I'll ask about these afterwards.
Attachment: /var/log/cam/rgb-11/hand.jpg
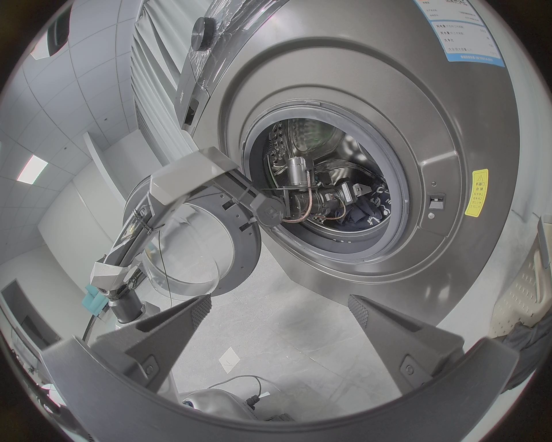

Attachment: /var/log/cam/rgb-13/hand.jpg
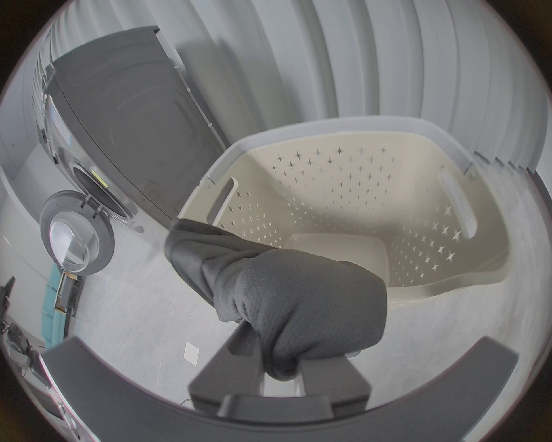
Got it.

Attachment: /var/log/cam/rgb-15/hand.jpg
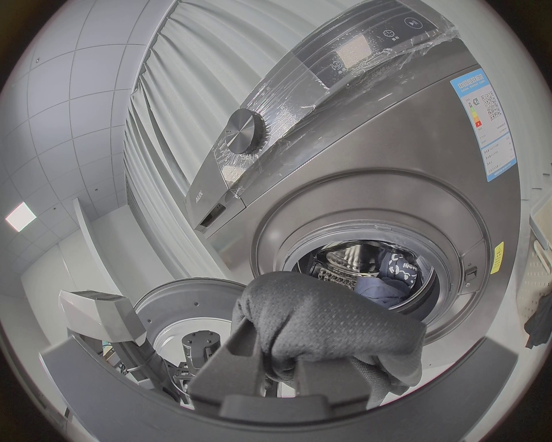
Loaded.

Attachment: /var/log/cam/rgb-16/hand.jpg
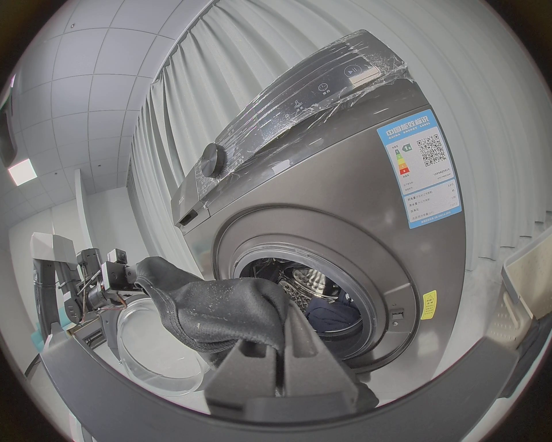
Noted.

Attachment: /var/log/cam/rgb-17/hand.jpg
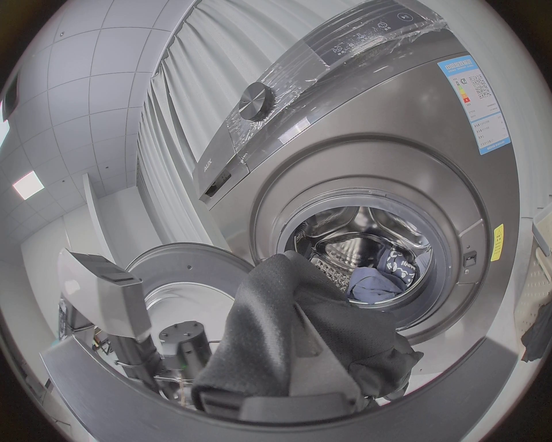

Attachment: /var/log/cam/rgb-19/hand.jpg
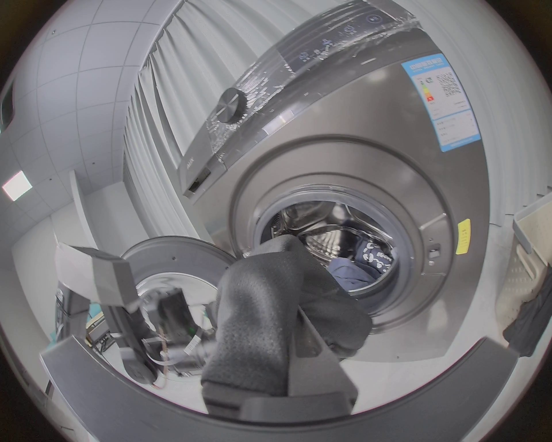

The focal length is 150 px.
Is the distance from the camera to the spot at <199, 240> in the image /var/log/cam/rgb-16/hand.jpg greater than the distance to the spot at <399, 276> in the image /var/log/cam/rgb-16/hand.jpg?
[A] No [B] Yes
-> B
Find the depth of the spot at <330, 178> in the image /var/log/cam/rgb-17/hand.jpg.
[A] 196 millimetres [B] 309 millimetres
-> A
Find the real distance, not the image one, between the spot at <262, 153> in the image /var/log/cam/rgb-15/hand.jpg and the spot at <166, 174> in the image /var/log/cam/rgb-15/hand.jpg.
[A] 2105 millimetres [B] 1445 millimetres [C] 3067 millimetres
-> B
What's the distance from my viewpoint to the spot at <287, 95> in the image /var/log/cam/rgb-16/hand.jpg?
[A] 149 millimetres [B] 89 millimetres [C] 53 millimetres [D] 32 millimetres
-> A
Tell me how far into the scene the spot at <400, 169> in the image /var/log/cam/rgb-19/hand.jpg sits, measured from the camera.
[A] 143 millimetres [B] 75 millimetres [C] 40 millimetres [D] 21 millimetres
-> A
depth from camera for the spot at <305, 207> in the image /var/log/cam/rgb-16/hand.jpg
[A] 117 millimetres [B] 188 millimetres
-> B
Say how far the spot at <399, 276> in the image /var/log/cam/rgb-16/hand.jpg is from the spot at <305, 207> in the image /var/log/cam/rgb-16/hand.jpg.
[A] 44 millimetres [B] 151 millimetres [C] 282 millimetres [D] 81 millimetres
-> B
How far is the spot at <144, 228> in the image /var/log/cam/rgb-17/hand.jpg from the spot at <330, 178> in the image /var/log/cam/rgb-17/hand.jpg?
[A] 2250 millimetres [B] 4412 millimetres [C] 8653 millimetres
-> B
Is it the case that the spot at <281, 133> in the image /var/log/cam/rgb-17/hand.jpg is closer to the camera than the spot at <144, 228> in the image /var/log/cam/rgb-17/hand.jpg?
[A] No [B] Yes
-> B
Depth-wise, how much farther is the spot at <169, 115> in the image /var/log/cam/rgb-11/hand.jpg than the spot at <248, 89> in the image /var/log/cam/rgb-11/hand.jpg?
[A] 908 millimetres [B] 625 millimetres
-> A
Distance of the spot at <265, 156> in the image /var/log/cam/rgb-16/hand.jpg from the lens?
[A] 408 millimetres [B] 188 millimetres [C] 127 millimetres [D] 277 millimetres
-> B
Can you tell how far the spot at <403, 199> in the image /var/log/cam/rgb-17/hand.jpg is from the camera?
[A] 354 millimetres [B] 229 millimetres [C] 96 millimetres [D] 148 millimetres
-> D
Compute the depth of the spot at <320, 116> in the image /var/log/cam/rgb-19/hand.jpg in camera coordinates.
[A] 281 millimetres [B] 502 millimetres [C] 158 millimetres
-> C
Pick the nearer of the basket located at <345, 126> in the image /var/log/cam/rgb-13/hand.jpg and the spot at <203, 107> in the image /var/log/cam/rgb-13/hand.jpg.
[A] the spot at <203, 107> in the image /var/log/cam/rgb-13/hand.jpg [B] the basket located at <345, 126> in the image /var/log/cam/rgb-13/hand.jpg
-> B
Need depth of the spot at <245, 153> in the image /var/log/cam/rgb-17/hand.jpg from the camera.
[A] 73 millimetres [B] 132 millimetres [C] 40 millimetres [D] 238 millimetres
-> D
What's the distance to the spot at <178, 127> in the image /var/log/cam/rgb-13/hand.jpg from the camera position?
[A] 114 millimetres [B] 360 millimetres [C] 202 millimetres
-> B
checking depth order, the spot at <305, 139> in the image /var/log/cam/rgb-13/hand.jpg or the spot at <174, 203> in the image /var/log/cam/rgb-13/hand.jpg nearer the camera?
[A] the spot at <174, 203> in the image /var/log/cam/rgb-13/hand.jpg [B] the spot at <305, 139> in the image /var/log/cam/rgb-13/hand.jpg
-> B
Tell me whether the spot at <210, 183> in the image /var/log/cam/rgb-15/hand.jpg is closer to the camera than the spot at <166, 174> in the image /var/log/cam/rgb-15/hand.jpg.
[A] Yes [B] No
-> A
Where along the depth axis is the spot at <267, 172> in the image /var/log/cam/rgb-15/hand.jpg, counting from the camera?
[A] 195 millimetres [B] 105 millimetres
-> A
